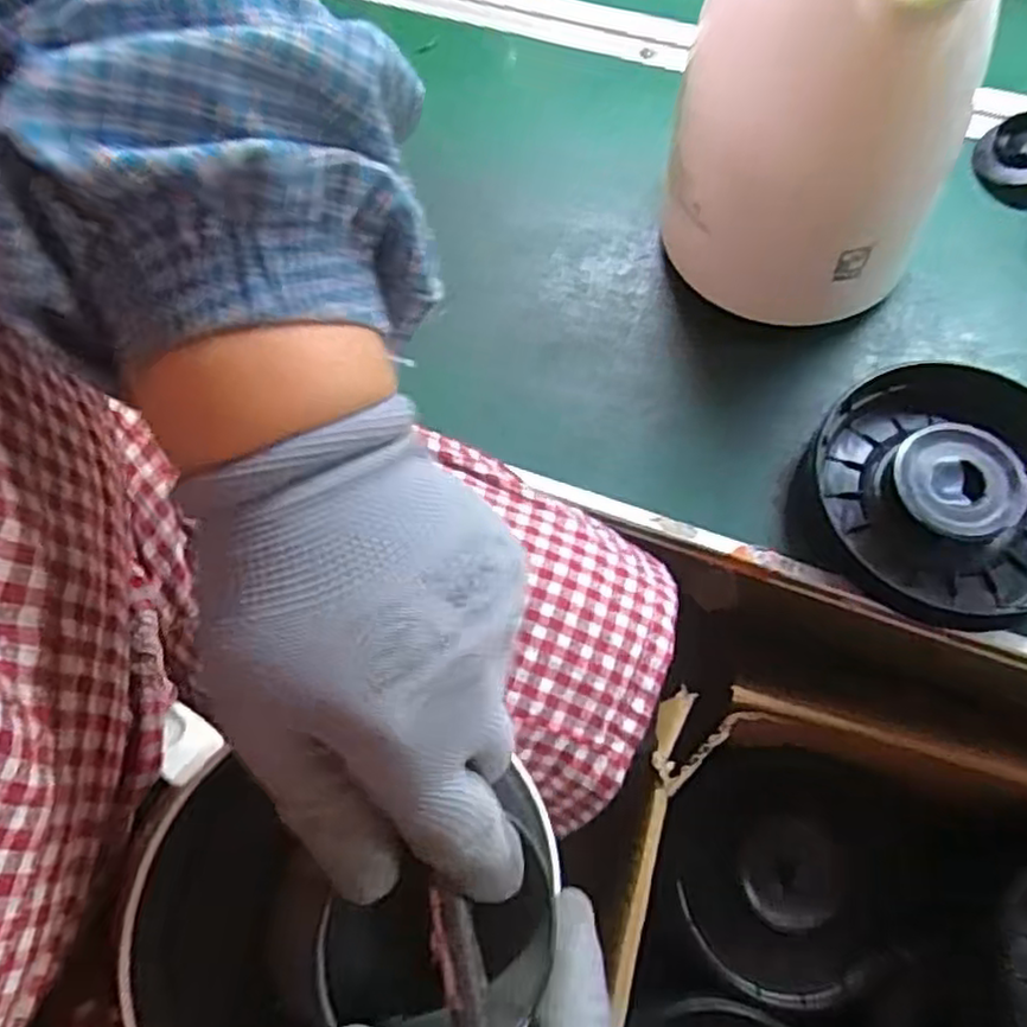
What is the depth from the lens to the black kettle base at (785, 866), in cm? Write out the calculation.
Opposite edges: (785, 750), (785, 1012)
Actual size across the line of sight ≈ 15.9 cm
Size in pixels = 1012 − 750 = 262 px
Focal length ≈ 810 px
Distance from the camera = focal length × actual size / size in pixels = 810 × 15.9 / 262 = 49.2 cm
